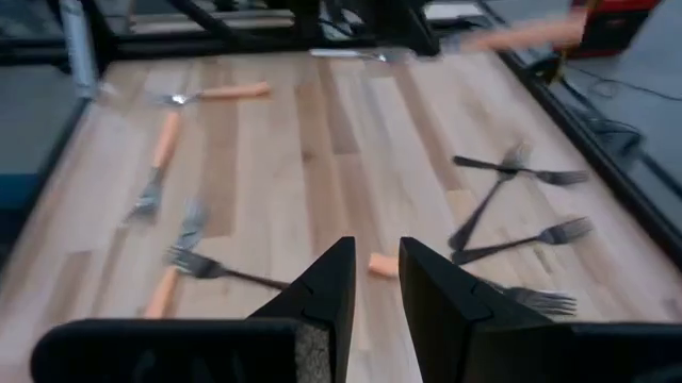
Current distance from fingertips to the fork at (559,234) (mm)? Answer: 382 millimetres
